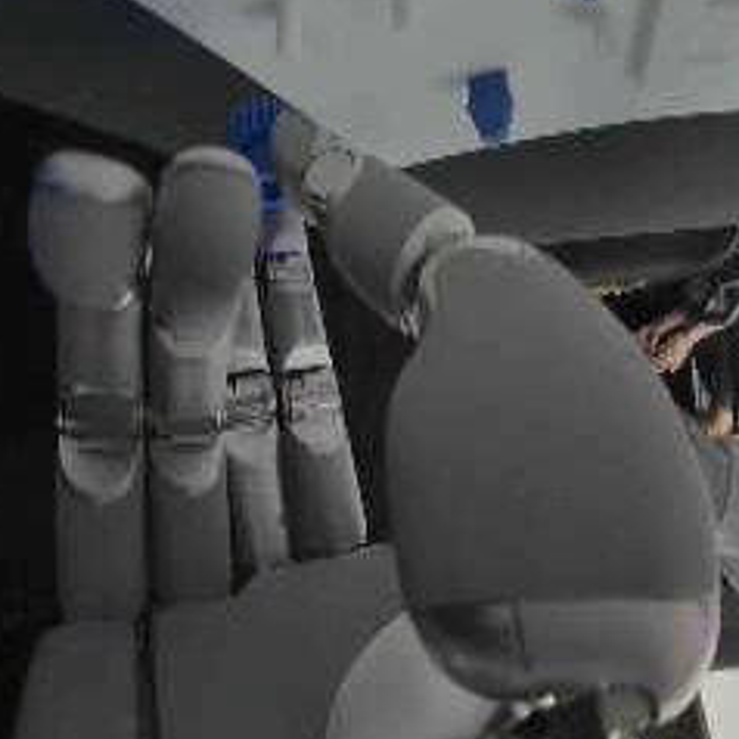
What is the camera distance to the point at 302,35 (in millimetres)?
135

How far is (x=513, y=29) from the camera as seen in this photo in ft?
0.44

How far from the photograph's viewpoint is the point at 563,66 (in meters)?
0.15

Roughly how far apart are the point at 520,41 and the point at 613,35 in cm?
4.0

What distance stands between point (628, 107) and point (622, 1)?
3.50 inches

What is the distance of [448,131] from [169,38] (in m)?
0.15

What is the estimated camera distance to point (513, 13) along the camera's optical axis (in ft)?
0.41

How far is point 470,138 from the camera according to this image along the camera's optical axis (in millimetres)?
229

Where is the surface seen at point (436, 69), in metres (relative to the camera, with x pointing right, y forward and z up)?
(0.030, 0.161, 0.104)

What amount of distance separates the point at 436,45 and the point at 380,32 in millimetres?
24

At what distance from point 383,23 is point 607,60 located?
4.04 inches

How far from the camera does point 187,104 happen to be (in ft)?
0.61

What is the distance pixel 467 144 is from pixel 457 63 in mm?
84

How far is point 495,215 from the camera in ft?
1.38

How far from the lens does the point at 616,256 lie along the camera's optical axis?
1.28m

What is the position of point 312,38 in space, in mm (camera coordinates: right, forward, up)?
(-22, 137, 100)

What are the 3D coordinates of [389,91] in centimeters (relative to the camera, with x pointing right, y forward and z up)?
(1.0, 17.8, 10.4)

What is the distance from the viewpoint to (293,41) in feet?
0.37
